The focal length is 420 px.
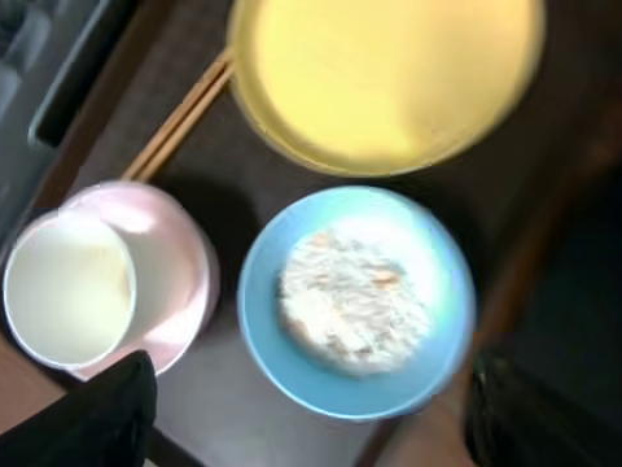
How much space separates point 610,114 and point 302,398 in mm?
244

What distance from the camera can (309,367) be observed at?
10.19 inches

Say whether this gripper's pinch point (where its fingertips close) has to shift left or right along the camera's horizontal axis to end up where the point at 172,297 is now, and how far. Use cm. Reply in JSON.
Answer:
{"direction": "left", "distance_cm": 7.7}

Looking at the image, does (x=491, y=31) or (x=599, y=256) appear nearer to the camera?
(x=599, y=256)

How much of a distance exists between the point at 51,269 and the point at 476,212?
0.24 m

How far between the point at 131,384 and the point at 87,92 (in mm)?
286

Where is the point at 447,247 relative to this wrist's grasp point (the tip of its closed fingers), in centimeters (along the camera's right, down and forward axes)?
(7.6, -2.7, 13.4)

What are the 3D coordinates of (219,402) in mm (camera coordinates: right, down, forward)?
(-61, 112, 277)

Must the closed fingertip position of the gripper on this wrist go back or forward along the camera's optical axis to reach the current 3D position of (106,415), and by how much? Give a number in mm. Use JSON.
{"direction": "back", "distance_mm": 21}

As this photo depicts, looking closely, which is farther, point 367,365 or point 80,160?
point 80,160

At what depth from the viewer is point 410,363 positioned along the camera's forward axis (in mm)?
247

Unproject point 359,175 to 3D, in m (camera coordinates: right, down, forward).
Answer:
(0.030, -0.036, 0.263)

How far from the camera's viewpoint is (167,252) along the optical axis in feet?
0.79

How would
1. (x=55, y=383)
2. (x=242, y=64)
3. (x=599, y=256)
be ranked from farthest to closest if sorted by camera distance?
(x=55, y=383), (x=242, y=64), (x=599, y=256)

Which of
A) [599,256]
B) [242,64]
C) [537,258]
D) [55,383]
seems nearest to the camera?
[599,256]

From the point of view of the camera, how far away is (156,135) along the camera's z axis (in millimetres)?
296

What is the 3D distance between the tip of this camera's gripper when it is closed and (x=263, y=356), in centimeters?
16.2

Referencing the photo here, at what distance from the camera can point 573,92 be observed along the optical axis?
25.2 cm

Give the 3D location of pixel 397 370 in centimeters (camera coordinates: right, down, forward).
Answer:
(5.1, 8.1, 25.0)

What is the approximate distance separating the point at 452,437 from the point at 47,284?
0.24 m

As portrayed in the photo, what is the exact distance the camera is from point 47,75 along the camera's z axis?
0.27 m

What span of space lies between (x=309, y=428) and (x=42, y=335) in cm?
16.2

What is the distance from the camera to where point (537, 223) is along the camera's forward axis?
0.25 metres

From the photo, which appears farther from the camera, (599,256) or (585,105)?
(585,105)

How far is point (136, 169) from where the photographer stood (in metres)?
0.30

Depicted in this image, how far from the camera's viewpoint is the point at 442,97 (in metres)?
0.26

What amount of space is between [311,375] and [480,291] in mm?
113
